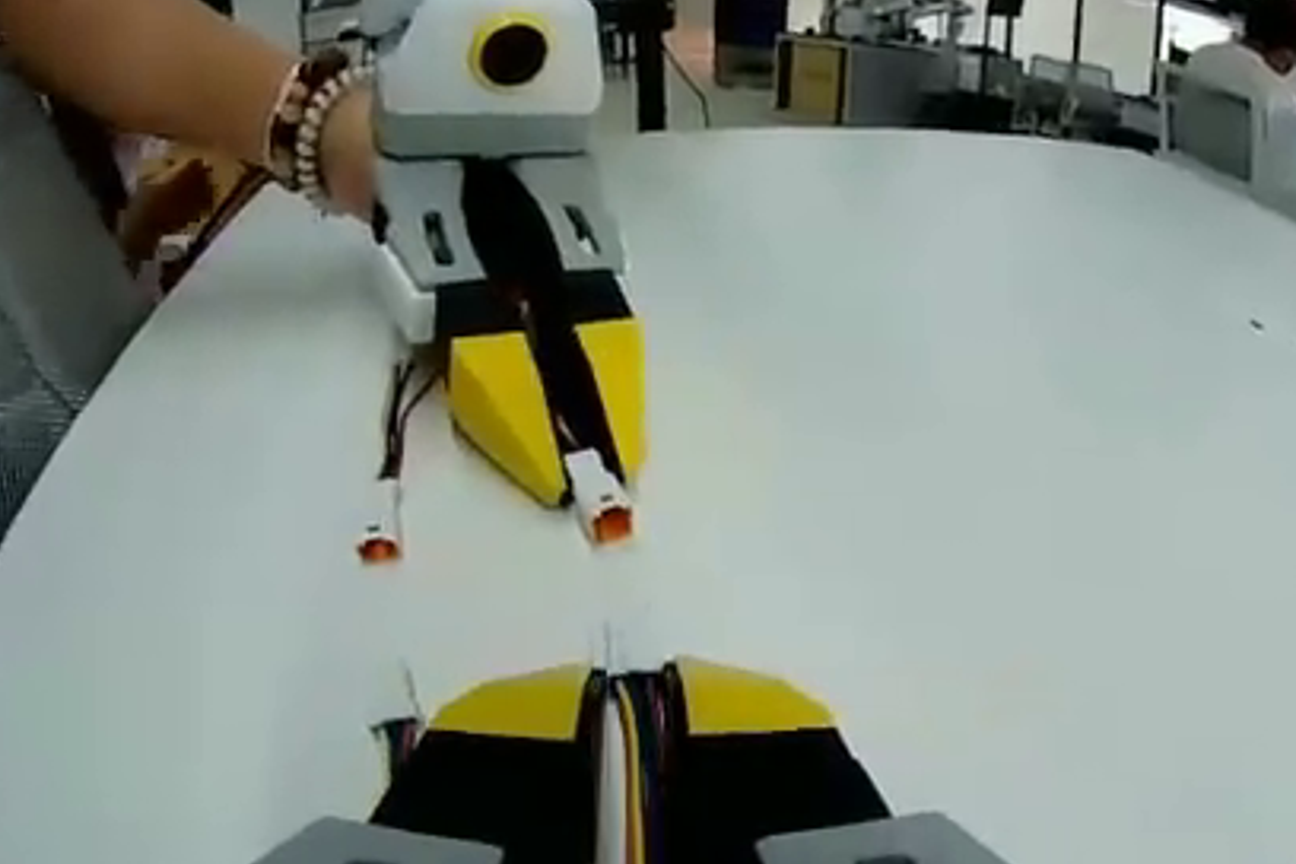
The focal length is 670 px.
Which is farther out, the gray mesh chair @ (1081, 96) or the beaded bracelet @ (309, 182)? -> gray mesh chair
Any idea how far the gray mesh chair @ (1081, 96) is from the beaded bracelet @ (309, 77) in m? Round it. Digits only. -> 5.97
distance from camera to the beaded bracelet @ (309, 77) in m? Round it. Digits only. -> 0.25
